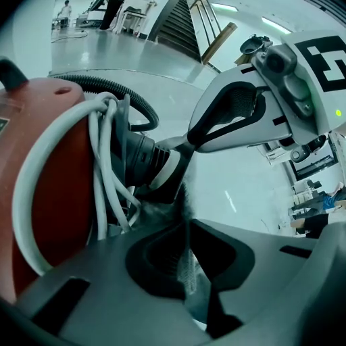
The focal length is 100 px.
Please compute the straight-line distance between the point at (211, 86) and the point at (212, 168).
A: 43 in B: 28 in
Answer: B
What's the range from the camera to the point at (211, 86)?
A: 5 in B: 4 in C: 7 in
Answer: B
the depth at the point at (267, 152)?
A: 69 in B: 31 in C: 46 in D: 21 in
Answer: A
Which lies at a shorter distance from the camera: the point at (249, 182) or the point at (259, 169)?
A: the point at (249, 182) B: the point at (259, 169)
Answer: A
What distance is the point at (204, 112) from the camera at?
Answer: 4 in
